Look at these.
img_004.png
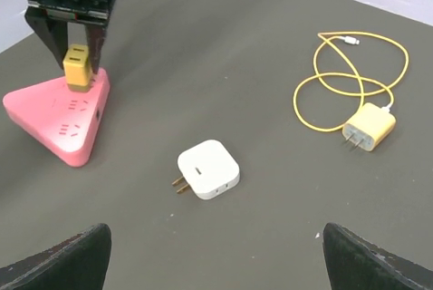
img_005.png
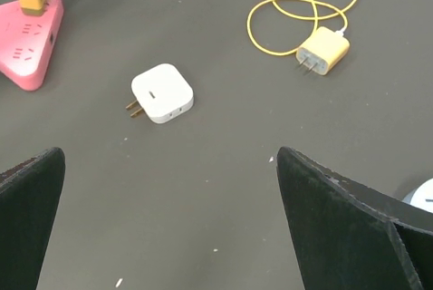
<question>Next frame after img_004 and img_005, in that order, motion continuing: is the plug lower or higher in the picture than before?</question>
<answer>higher</answer>
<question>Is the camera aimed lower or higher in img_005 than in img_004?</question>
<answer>lower</answer>
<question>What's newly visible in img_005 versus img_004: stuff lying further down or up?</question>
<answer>down</answer>
